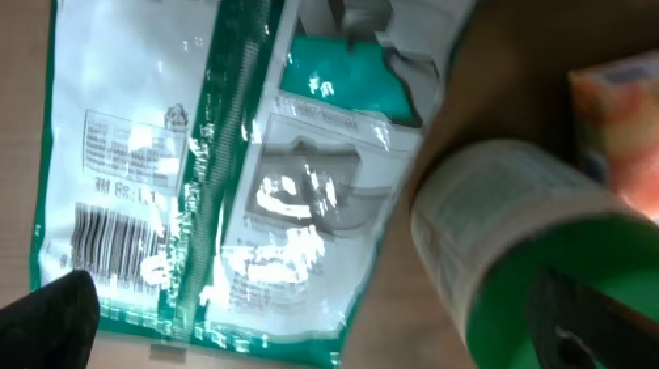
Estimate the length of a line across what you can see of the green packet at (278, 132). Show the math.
True span ≈ 13.5 cm
Opposite edges: (44, 114), (419, 144)
Span in the image = sqrt((419 - 44)^2 + (144 - 114)^2) = 376 px
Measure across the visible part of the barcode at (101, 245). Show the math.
True span ≈ 3.1 cm
Opposite edges: (72, 240), (151, 256)
Span in the image = sqrt((151 - 72)^2 + (256 - 240)^2) = 81 px
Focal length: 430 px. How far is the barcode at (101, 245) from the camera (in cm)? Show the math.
Depth = focal length * true span / span in the image = 430 * 3.1 / 81 = 16.5 cm
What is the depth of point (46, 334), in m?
0.079
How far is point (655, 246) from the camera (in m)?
0.104
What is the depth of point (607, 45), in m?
0.161
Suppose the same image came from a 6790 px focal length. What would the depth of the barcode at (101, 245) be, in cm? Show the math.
Depth = focal length * true span / span in the image = 6790 * 3.1 / 81 = 259.9 cm
